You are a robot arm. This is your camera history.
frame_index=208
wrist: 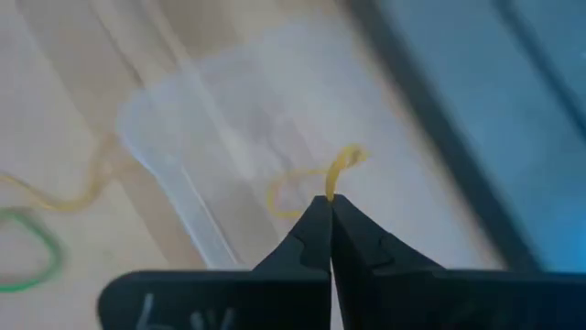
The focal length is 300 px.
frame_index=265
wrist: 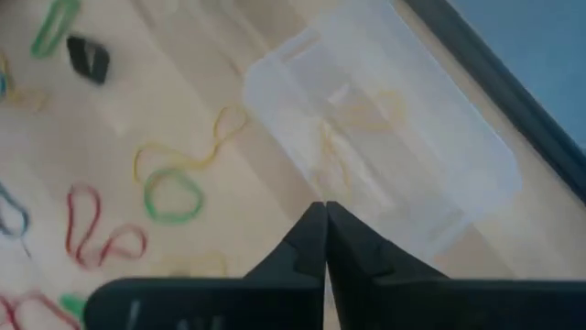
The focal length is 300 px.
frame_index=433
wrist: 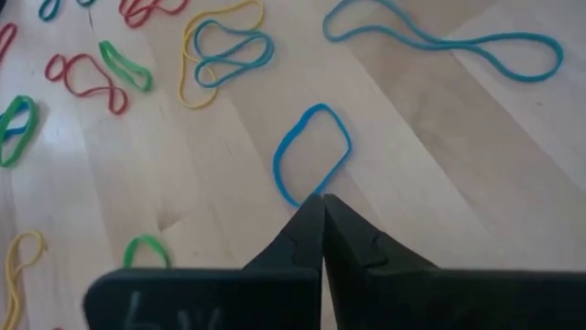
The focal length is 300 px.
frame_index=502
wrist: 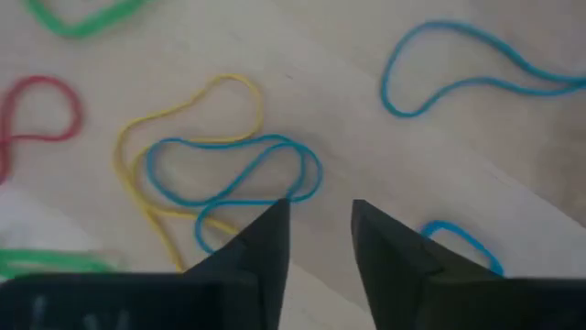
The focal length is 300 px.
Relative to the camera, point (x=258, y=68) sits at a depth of 5.2 in.
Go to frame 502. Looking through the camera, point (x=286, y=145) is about 5.4 in away.
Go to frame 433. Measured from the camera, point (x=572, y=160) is 6.0 in away.
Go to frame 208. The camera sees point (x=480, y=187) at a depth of 10.5 in.
